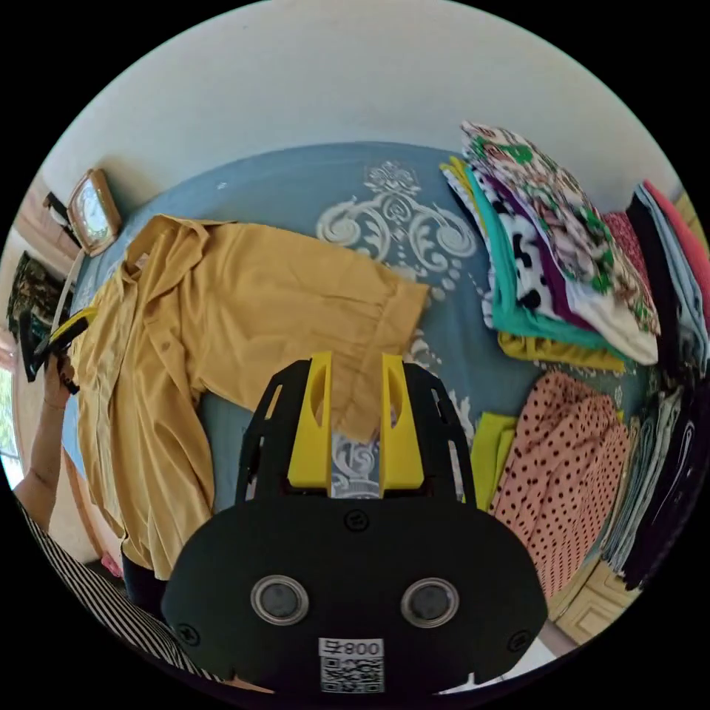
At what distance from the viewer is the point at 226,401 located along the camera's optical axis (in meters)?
0.241

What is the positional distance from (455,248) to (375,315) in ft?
0.586

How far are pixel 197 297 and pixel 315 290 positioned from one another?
205 millimetres

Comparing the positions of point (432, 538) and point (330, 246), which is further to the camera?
point (330, 246)

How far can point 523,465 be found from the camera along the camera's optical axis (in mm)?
178

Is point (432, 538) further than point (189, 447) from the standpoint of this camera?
No

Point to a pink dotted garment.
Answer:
[577,458]

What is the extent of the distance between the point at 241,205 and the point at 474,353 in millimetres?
495

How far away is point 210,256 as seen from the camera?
10.71 inches

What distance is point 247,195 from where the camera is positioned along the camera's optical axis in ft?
1.037

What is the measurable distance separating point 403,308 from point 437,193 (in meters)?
0.276

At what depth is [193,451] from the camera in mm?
220

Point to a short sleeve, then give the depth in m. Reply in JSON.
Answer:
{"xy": [370, 333], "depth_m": 0.238}

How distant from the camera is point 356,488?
0.214 m

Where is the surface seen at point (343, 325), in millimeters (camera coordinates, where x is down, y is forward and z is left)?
(-40, 241, 17)

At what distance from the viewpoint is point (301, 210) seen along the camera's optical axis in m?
0.297

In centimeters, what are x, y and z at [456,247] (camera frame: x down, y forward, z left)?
(-17.2, 27.2, -15.3)

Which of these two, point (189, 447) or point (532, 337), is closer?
point (532, 337)

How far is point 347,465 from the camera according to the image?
0.720 ft
